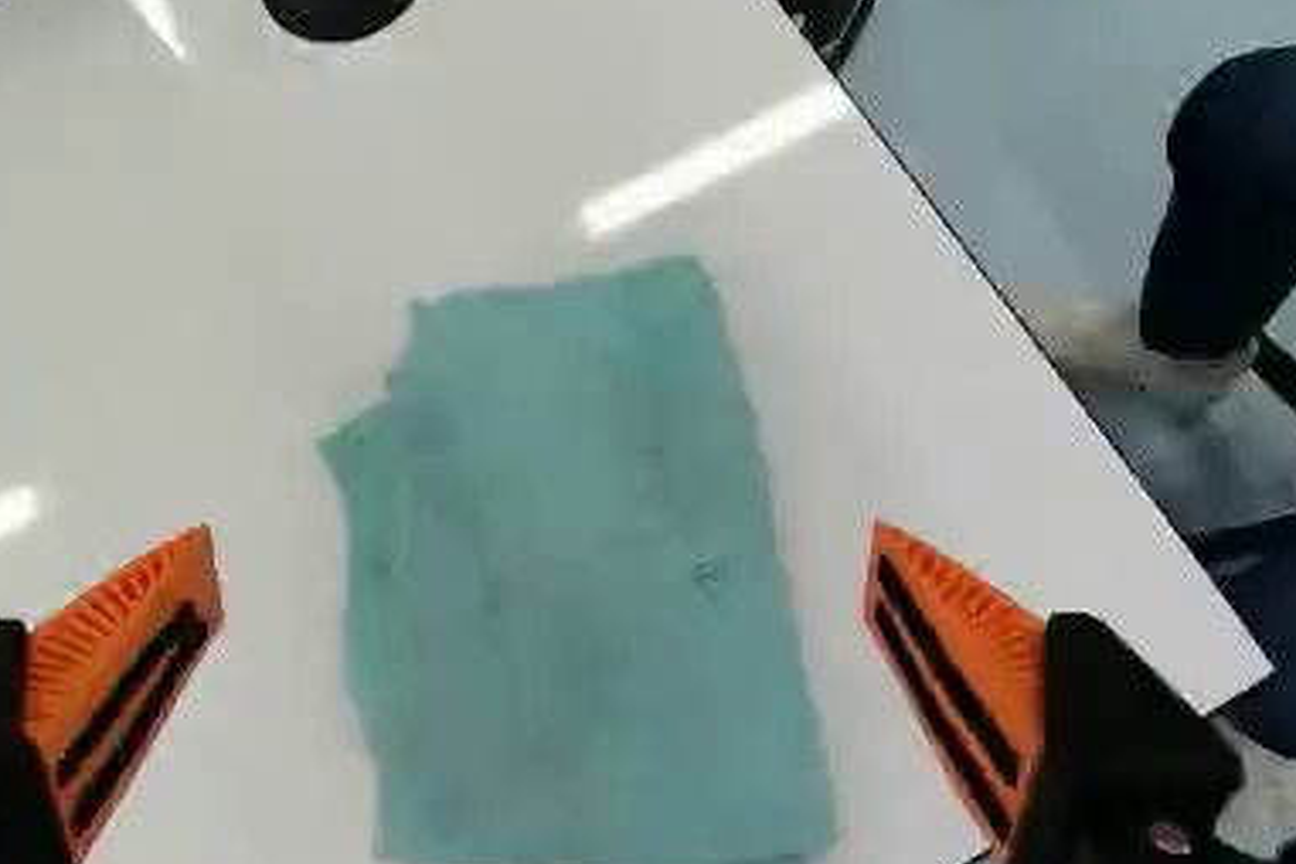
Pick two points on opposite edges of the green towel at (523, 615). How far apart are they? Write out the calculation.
Physical span: about 18.4 cm
Endpoints: (348, 645), (785, 572)
Apparent span = sqrt((785 - 348)^2 + (645 - 572)^2) = 443 px
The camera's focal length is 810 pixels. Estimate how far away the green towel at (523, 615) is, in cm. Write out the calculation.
Distance from the camera = focal length * physical span / apparent span = 810 * 18.4 / 443 = 33.6 cm
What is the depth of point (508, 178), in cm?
40.2
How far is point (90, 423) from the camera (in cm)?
38.4
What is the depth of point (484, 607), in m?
0.33
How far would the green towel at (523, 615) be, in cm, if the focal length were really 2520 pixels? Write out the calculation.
Distance from the camera = focal length * physical span / apparent span = 2520 * 18.4 / 443 = 104.7 cm
